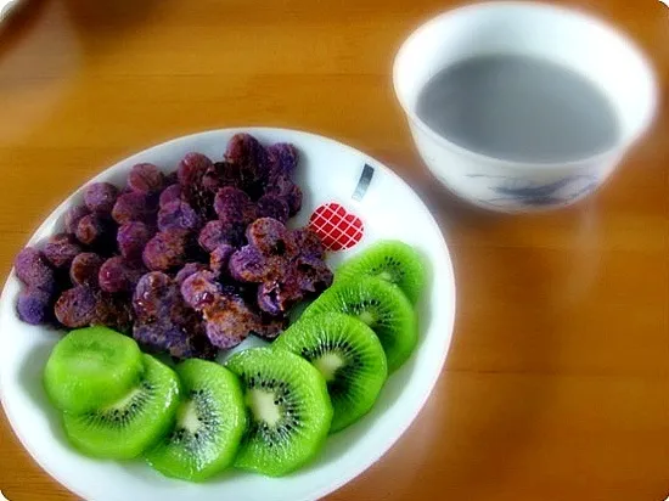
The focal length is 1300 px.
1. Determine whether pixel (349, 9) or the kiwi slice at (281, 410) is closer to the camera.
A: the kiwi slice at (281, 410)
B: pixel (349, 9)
A
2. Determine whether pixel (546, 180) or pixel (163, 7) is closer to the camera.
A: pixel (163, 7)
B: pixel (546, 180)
B
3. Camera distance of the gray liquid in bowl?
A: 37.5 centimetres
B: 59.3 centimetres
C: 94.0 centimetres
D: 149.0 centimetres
B
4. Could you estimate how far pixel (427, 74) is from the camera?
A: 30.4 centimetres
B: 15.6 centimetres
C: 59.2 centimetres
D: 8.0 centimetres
C
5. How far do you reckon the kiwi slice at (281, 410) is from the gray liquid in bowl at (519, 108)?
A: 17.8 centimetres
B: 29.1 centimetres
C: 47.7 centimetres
A
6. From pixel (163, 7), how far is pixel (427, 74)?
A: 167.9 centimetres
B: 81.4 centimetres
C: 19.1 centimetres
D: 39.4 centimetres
C
